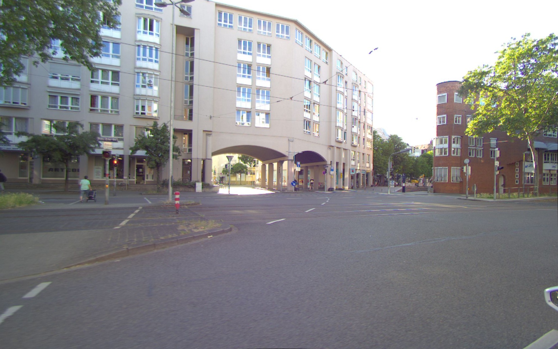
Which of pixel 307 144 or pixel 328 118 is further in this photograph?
pixel 328 118

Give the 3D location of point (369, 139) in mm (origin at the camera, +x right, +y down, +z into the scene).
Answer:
(17513, -7122, 56929)

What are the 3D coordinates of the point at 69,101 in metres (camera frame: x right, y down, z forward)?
(-20.57, -7.02, 27.83)

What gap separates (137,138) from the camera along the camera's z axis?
84.3ft

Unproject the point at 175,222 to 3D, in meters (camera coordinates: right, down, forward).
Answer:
(-2.92, 1.20, 7.86)

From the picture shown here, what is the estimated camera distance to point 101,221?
323 inches

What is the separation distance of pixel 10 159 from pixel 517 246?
38775 millimetres

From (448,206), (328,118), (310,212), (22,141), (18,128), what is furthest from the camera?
(328,118)

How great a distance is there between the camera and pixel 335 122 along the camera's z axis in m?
44.3

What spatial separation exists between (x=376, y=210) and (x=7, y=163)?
34733 mm

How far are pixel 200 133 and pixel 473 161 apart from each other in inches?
1744

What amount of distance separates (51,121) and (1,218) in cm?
2422

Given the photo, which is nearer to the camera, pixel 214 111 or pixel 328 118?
pixel 214 111

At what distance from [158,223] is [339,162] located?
133ft

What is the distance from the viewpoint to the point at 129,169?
32.0 meters

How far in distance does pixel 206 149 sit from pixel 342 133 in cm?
2385

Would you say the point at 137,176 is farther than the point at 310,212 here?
Yes

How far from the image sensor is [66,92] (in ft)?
90.9

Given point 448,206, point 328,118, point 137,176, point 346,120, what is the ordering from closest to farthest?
point 448,206 → point 137,176 → point 328,118 → point 346,120

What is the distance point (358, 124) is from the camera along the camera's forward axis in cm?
5210

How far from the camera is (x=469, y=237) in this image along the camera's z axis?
7.19 metres

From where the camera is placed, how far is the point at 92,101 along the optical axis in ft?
93.9

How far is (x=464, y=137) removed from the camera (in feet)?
155
